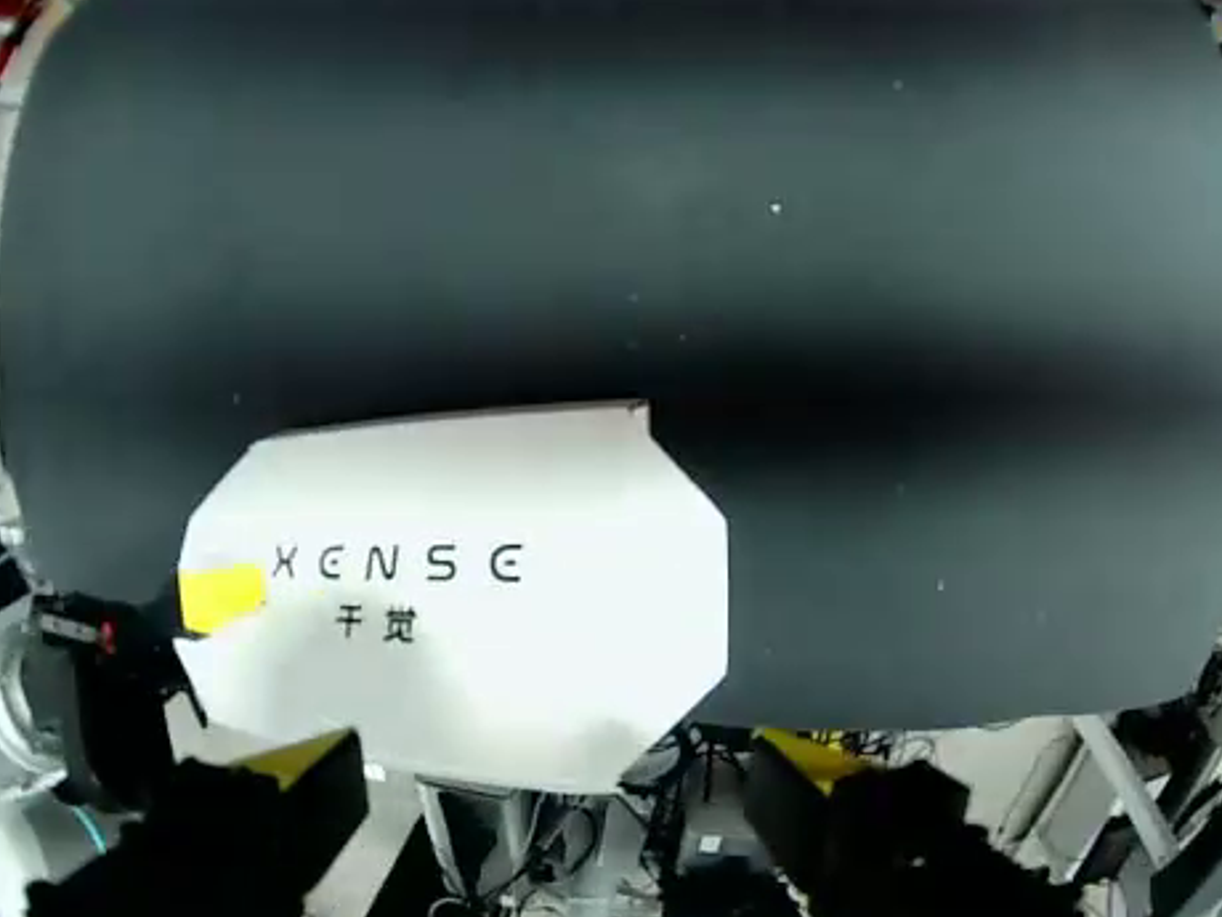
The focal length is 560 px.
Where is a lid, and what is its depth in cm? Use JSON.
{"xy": [460, 594], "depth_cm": 21.5}
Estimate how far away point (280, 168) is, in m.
0.247
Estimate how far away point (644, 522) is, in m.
0.202
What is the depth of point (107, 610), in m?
0.224
